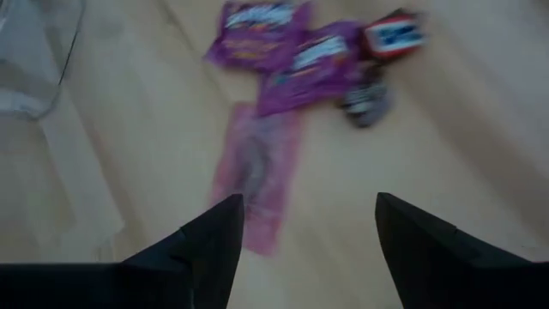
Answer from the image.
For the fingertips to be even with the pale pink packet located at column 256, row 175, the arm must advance 4 inches.
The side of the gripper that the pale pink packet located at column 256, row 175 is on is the left.
